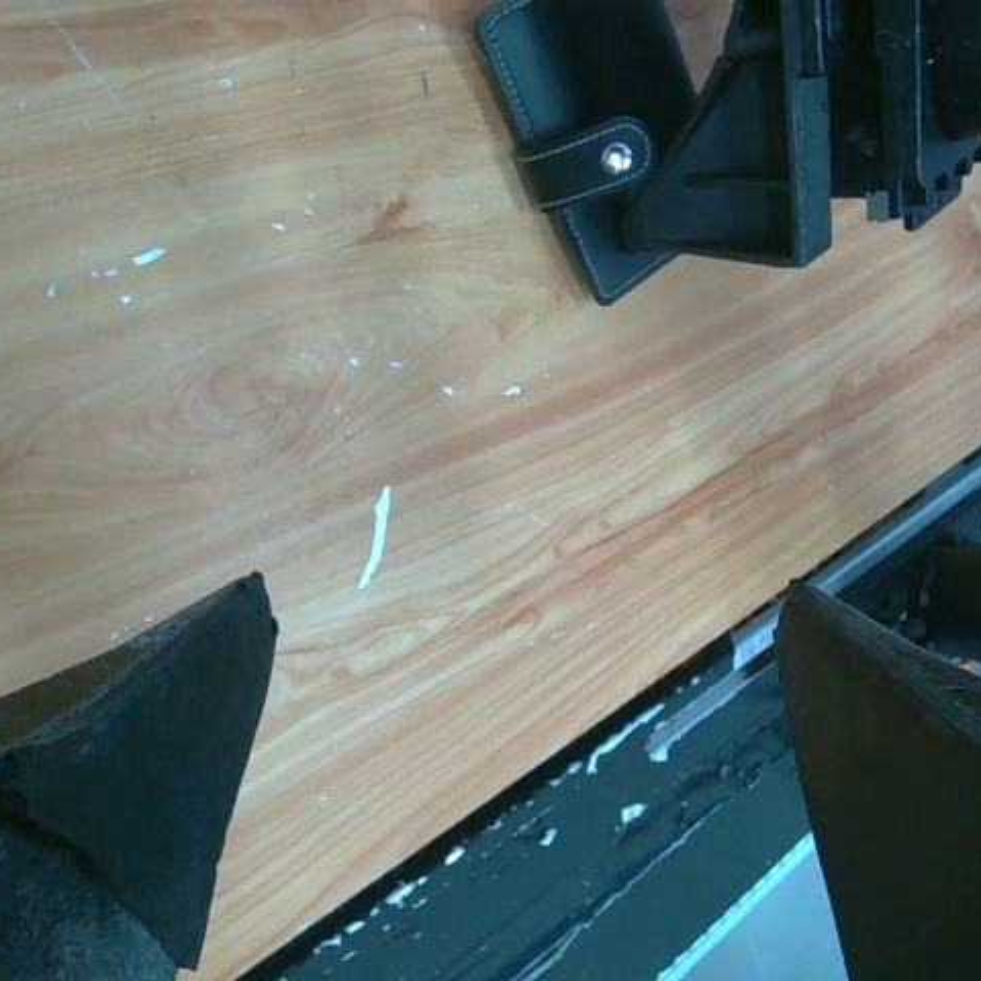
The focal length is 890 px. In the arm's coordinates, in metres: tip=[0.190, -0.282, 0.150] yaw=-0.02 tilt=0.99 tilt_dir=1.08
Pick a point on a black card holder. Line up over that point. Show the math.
Black card holder: pixel (585, 56)
Spot straight below the gripper: (254, 534)
Gap right in the picture ~ 0.104 m
Gap up in the picture ~ 0.159 m
Picture right, in the arm's axes = (cos(yaw), sin(yaw)) = (cos(-0.02), sin(-0.02)) = (1.000, -0.020)
Picture up, in the arm's axes = (-sin(yaw), cos(yaw)) = (0.020, 1.000)
Move = gap right * picture right + gap up * picture up = 0.104 * (1.000, -0.020) + 0.159 * (0.020, 1.000) = (0.107, 0.157) m
New position = tip + move = (0.190, -0.282) + (0.107, 0.157) = (0.297, -0.125) m
Length of the move = sqrt(0.107**2 + 0.157**2) = 0.190 m
Lined up already (within 0.02 m)? 0.190 >= 0.02, so no
